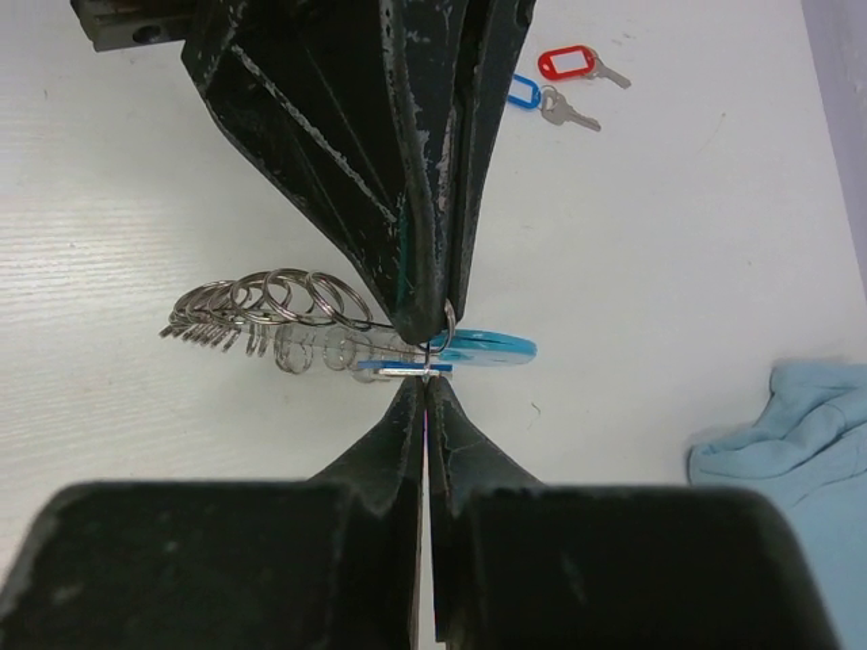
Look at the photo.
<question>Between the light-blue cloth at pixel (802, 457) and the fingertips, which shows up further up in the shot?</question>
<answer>the fingertips</answer>
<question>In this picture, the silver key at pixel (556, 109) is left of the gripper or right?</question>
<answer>right</answer>
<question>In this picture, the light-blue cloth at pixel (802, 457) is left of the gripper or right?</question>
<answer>right</answer>
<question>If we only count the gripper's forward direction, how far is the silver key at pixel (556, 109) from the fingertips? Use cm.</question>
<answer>28.0 cm</answer>
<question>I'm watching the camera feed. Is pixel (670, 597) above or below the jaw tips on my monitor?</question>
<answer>below</answer>
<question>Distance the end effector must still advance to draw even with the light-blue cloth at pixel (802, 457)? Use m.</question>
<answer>0.077 m</answer>
